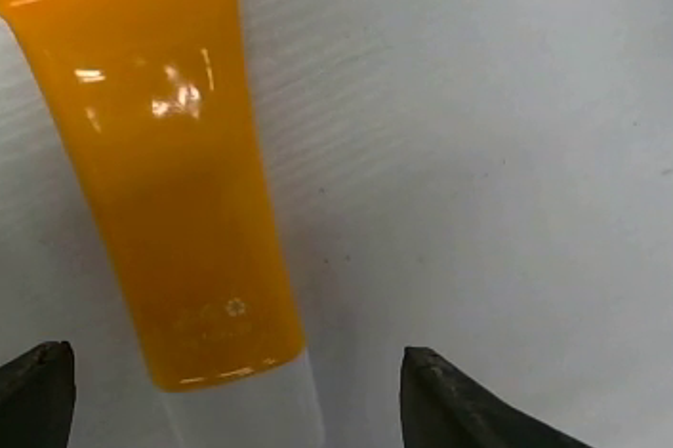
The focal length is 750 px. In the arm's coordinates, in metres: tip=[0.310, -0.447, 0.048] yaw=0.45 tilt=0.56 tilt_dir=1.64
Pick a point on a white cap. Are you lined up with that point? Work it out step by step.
White cap: pixel (243, 418)
Spot straight below the gripper: (224, 340)
Offset right in the image ≈ 0.004 m
Offset up in the image ≈ -0.021 m
Image right, in the arm's axes = (cos(yaw), sin(yaw)) = (cos(0.45), sin(0.45)) = (0.900, 0.435)
Image up, in the arm's axes = (-sin(yaw), cos(yaw)) = (-0.435, 0.900)
Move = offset right × image right + offset up × image up = 0.004 × (0.900, 0.435) + (-0.021) × (-0.435, 0.900) = (0.013, -0.017) m
New position = tip + move = (0.310, -0.447) + (0.013, -0.017) = (0.323, -0.464) m
Distance to move = √(0.013² + (-0.017)²) = 0.021 m
Lined up (within 0.02 m)? 0.021 ≥ 0.02, so no
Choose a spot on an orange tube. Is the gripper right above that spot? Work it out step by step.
Orange tube: pixel (164, 159)
Spot straight below the gripper: (224, 340)
Offset right in the image ≈ -0.011 m
Offset up in the image ≈ 0.039 m
Image right, in the arm's axes = (cos(yaw), sin(yaw)) = (cos(0.45), sin(0.45)) = (0.900, 0.435)
Image up, in the arm's axes = (-sin(yaw), cos(yaw)) = (-0.435, 0.900)
Move = offset right × image right + offset up × image up = -0.011 × (0.900, 0.435) + 0.039 × (-0.435, 0.900) = (-0.027, 0.030) m
New position = tip + move = (0.310, -0.447) + (-0.027, 0.030) = (0.283, -0.417) m
Distance to move = √((-0.027)² + 0.030²) = 0.040 m
Lined up (within 0.02 m)? 0.040 ≥ 0.02, so no
